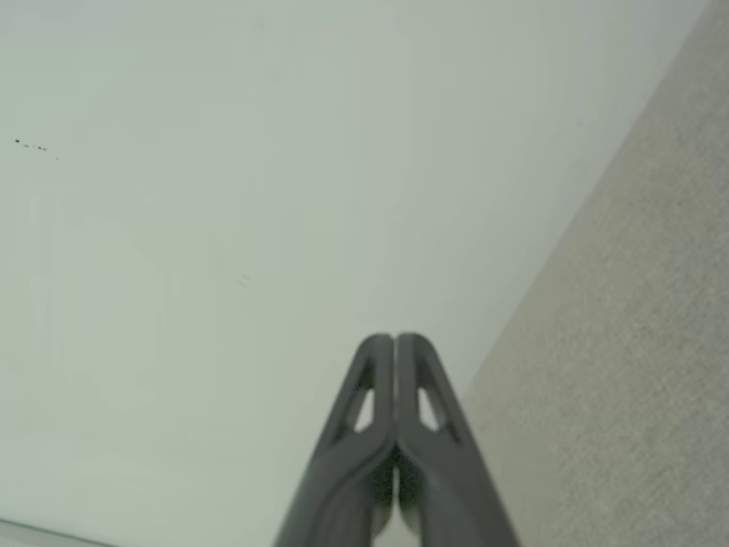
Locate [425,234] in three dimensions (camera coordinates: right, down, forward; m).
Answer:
(0.068, -0.043, 0.680)

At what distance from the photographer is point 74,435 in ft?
3.12

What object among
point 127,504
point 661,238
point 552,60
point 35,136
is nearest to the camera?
point 661,238

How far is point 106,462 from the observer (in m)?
0.98

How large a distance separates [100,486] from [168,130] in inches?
26.27

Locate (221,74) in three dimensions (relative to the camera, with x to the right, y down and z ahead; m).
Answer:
(-0.141, -0.196, 0.620)

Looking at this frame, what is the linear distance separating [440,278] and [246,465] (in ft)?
1.53

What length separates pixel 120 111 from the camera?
65.7 cm

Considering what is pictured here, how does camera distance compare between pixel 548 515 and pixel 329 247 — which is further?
pixel 329 247

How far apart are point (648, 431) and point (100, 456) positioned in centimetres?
93.2

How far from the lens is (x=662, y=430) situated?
245 mm

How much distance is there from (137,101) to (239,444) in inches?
20.10

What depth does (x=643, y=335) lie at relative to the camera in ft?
0.92

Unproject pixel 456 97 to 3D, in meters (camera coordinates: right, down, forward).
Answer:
(0.089, -0.170, 0.598)

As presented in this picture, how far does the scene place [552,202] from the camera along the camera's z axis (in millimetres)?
642

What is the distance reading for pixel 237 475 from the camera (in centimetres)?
95.6

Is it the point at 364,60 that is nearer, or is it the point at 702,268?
the point at 702,268

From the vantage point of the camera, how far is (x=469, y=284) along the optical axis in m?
0.71

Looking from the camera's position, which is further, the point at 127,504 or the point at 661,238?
the point at 127,504

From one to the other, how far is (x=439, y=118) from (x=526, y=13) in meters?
0.12

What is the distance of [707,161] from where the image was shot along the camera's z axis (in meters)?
0.28

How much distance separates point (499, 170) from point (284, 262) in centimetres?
26.8

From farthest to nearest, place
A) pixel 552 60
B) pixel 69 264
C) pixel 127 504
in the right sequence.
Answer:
pixel 127 504, pixel 69 264, pixel 552 60
